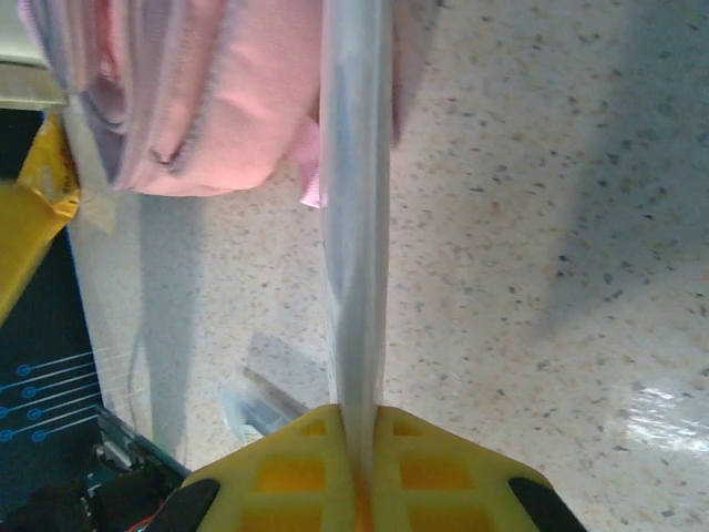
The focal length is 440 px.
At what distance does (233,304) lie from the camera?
12.14 inches

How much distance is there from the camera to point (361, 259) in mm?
86

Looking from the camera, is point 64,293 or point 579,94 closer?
point 579,94

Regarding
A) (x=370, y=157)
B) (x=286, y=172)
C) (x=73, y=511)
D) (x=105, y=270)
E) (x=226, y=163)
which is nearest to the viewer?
(x=370, y=157)

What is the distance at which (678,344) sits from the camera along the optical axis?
119mm

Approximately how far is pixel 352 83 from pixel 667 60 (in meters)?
0.088

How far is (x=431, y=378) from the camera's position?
187 millimetres

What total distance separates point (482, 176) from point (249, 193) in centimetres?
15.9

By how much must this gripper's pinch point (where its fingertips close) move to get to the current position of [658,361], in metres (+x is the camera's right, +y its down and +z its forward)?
(0.085, -0.008, 0.030)

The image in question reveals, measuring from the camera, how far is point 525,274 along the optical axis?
0.486 feet

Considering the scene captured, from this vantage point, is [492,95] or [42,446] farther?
[42,446]

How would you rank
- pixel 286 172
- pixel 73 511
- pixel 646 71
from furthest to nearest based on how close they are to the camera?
pixel 73 511 → pixel 286 172 → pixel 646 71

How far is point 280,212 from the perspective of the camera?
9.72 inches

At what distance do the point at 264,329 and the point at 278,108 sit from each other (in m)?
0.161

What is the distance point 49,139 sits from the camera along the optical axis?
21.84 inches

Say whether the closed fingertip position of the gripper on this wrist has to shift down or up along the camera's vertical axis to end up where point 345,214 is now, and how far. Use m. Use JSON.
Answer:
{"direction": "up", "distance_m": 0.046}

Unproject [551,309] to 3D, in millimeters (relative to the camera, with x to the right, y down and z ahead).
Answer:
(65, 13, 144)

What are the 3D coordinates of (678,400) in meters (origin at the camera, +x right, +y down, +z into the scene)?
(0.091, 0.037, 0.121)

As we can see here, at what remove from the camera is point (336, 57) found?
0.082 metres

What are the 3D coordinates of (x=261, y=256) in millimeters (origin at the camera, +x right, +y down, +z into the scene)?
(-59, -9, 270)

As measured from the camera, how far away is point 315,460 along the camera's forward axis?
7.1cm

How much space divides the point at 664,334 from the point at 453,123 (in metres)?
0.096

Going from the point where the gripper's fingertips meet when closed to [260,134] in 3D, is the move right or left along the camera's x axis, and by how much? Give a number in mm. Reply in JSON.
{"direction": "left", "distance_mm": 39}

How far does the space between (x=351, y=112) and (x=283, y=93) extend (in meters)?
0.083

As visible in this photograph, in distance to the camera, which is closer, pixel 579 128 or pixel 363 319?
pixel 363 319

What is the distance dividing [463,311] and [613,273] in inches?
2.20

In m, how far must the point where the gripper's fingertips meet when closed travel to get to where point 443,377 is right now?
0.096
